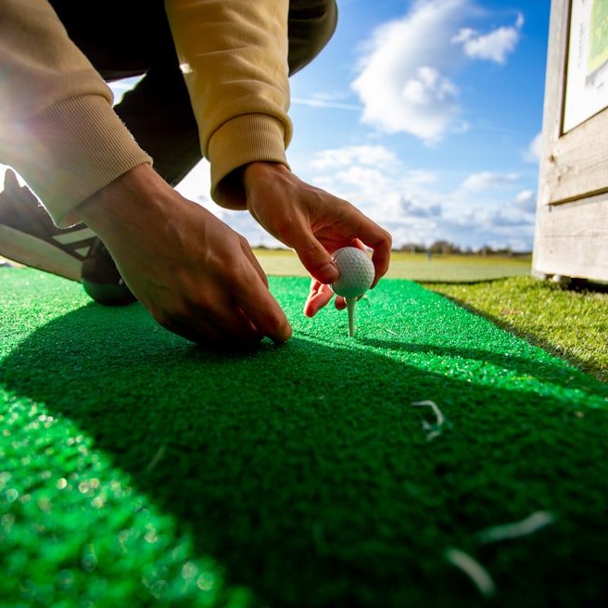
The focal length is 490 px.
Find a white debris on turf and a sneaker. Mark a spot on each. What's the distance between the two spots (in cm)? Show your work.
White debris on turf: pixel (515, 527), depth ~ 20.9 cm
Sneaker: pixel (49, 244), depth ~ 69.3 cm
Offset in the image plane ~ 51.8 cm
Depth offset = 69.3 - 20.9 = 48.4 cm
Straight-line distance = sqrt(offset in the image plane**2 + depth offset**2) = sqrt(51.8**2 + 48.4**2) = 70.9 cm
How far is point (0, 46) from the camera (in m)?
0.35
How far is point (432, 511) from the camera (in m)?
0.22
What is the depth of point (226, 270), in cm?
37.7
